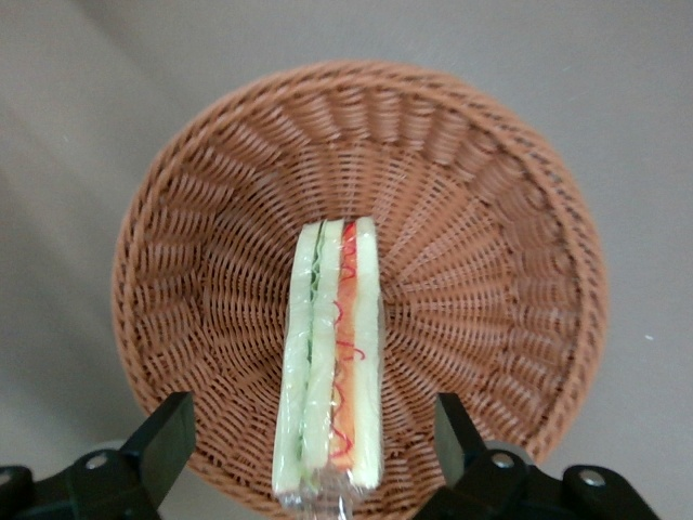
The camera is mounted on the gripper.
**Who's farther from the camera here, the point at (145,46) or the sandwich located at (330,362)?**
point at (145,46)

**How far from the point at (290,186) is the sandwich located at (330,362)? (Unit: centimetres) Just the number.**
12.3

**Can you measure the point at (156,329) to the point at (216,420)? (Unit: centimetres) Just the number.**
7.6

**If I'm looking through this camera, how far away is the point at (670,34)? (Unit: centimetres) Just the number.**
25.8

